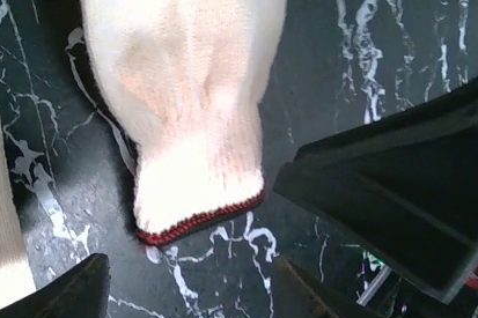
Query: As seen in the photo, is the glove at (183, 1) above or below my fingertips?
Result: above
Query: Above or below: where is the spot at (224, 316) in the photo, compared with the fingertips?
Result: below
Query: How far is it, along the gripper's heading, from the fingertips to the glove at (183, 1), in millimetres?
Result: 80
